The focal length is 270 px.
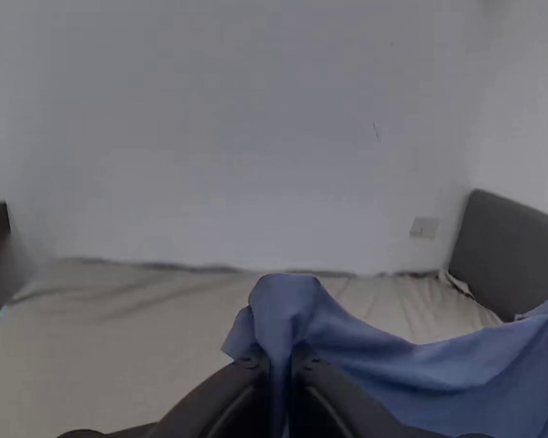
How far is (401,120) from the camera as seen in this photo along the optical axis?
3.405 feet

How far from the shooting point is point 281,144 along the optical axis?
99.9 centimetres

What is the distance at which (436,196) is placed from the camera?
1182 mm

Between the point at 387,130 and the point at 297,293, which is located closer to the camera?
the point at 297,293

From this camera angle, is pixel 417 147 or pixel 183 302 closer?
pixel 183 302

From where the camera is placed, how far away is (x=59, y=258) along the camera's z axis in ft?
3.153

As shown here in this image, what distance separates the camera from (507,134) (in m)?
1.107

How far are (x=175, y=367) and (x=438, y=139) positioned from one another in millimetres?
1349

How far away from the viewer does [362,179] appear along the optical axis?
1096 mm

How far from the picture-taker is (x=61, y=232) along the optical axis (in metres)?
0.946

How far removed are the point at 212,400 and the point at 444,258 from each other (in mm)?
1580

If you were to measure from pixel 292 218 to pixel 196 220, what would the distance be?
38.2 centimetres

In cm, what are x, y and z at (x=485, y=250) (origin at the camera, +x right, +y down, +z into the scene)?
(102.6, 14.4, 105.7)

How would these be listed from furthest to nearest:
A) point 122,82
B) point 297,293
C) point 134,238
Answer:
point 134,238, point 122,82, point 297,293

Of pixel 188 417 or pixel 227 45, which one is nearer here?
pixel 188 417

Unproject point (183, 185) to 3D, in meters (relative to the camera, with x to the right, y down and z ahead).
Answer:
(-0.342, -0.126, 0.987)

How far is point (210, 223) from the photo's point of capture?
1.053 m

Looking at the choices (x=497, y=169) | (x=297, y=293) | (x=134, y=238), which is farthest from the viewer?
(x=497, y=169)

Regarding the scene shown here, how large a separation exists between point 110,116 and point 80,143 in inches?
6.49

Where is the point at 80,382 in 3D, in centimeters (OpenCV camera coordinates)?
(-46.6, 38.4, 46.6)

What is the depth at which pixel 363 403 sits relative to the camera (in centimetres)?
6.4

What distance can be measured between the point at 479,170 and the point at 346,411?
1563mm

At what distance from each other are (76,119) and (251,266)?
3.083ft
